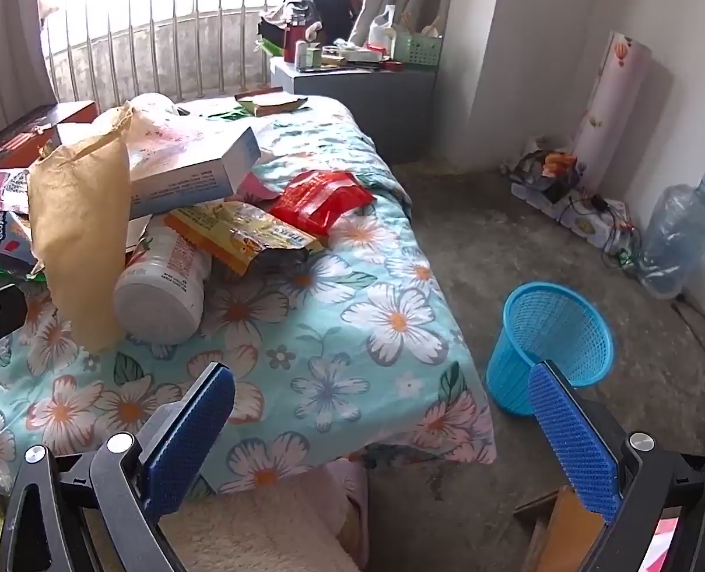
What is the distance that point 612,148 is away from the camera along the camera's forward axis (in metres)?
1.07

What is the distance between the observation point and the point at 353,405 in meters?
0.21

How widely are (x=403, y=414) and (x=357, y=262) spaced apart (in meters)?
0.13

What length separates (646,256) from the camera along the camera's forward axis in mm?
976

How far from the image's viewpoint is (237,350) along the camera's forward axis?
9.07 inches

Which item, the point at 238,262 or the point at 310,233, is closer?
the point at 238,262

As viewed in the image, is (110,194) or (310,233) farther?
(310,233)

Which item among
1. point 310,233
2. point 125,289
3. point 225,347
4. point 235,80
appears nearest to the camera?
point 125,289

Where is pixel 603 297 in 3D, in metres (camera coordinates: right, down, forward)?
(0.805, 0.047, 0.952)

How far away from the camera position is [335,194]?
322 mm

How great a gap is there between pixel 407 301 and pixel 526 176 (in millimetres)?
1143

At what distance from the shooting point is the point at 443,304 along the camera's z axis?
278 millimetres

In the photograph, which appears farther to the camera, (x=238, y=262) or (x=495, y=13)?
(x=495, y=13)

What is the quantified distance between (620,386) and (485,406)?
2.595ft

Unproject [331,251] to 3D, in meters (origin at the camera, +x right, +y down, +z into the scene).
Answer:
(-0.018, -0.029, 0.302)

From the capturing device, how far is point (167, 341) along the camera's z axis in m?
0.22

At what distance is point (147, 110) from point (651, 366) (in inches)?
48.69

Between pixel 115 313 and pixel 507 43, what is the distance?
1.43 m

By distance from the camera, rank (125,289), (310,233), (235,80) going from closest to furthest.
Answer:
(125,289) < (310,233) < (235,80)

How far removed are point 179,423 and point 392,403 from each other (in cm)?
16.1

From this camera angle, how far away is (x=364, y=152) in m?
0.43

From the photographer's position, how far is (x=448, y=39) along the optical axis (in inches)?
46.13

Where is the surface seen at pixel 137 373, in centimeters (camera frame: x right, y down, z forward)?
(-15.2, 6.2, 21.4)
